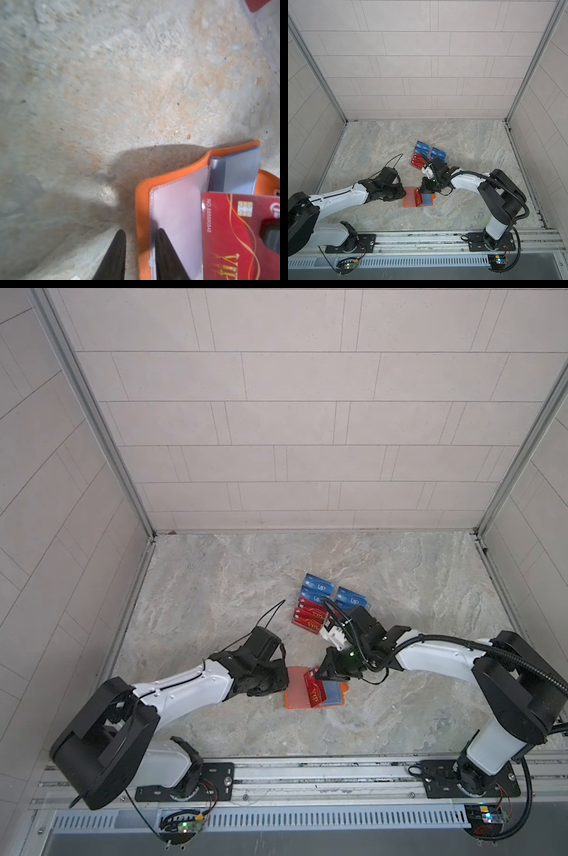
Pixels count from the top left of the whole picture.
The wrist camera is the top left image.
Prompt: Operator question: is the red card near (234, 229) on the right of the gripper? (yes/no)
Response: yes

